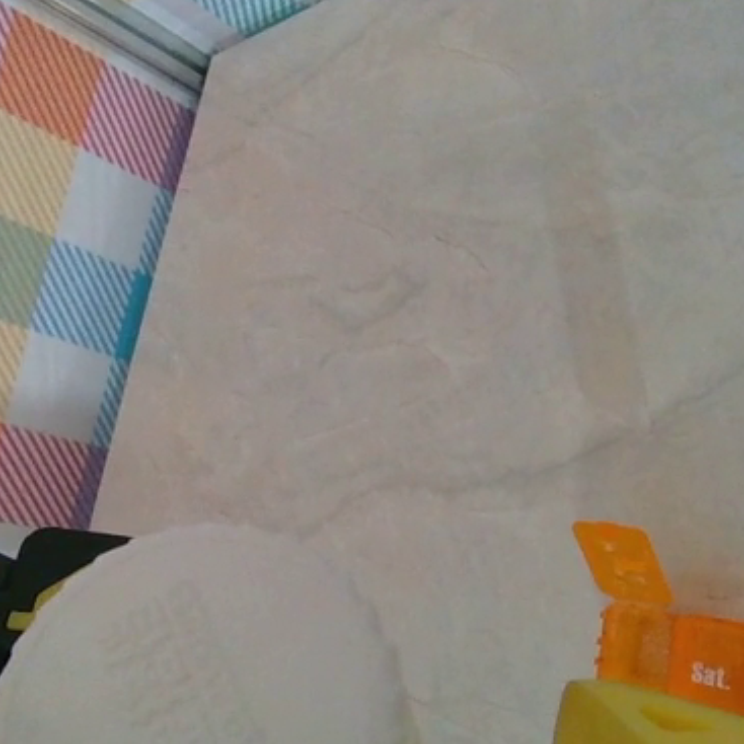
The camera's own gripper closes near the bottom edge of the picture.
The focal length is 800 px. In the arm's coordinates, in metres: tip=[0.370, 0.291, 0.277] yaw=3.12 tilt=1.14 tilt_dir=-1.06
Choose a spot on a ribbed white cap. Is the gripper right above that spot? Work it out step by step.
Ribbed white cap: pixel (199, 716)
Going straight down, the gripper lands at: (273, 726)
Gap right in the image ≈ 0.011 m, ignoring height (the point only appears left of the landing spot because of the viewpoint)
Gap up in the image ≈ -0.001 m
Image right, in the arm's axes = (cos(yaw), sin(yaw)) = (cos(3.12), sin(3.12)) = (-1.000, 0.022)
Image up, in the arm's axes = (-sin(yaw), cos(yaw)) = (-0.022, -1.000)
Move = gap right × image right + gap up × image up = 0.011 × (-1.000, 0.022) + (-0.001) × (-0.022, -1.000) = (-0.011, 0.001) m
Goal = tip + move = (0.370, 0.291) + (-0.011, 0.001) = (0.359, 0.292) m
Length of the move = √((-0.011)² + 0.001²) = 0.011 m
Lined up (within 0.02 m)? 0.011 < 0.02, so yes
